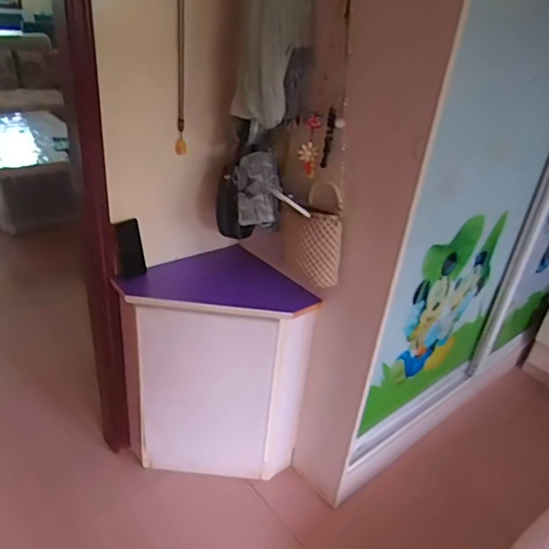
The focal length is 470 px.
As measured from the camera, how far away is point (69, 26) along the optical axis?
0.96 m

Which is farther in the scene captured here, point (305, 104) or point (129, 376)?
point (129, 376)

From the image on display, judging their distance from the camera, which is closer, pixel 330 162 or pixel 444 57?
pixel 444 57

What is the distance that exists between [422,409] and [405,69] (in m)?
1.42

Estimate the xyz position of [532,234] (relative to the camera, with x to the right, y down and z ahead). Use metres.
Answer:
(0.863, -0.134, 1.581)

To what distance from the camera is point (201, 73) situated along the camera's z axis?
1165 mm

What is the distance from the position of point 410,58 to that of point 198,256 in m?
0.79

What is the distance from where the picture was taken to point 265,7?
0.98 metres

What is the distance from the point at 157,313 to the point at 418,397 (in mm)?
1154

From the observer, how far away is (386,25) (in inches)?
36.94

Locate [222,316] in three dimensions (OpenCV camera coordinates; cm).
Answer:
(-14.1, 11.4, 127.3)

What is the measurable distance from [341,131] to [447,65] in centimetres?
25.5

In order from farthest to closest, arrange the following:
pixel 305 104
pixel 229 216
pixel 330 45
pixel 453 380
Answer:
1. pixel 453 380
2. pixel 229 216
3. pixel 305 104
4. pixel 330 45

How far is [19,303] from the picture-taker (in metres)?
2.18

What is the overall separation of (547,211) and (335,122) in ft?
2.96

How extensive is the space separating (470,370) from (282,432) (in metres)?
0.79

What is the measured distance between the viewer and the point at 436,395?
1891 millimetres

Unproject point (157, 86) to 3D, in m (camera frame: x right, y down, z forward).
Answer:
(-0.287, -0.460, 1.161)

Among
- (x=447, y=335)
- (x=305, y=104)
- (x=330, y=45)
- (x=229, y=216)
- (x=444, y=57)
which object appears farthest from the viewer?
(x=447, y=335)

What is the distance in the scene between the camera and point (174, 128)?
1.21m

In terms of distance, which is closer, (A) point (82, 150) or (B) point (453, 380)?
(A) point (82, 150)

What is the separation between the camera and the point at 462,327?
5.454 feet

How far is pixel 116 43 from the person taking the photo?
111.4cm
